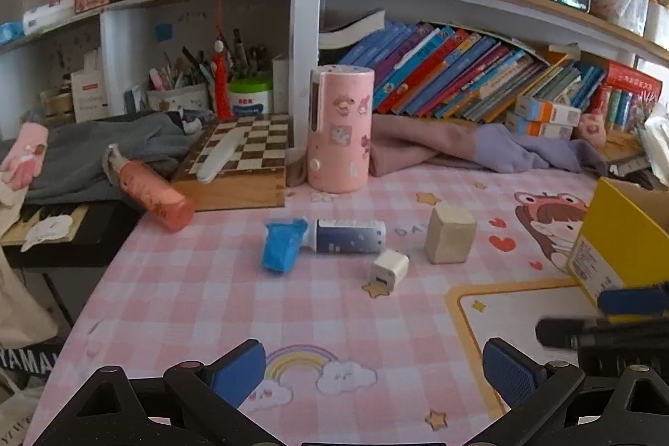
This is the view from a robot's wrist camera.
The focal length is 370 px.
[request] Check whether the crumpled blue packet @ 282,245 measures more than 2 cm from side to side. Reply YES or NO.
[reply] YES.
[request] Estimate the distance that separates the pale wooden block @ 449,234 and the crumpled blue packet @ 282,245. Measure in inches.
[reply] 6.4
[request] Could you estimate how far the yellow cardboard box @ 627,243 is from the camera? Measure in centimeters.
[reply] 29.5
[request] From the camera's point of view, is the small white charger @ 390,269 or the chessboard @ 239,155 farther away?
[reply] chessboard
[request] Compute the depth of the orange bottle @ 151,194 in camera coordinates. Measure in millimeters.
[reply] 369
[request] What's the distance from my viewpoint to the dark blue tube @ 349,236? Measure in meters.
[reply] 0.368
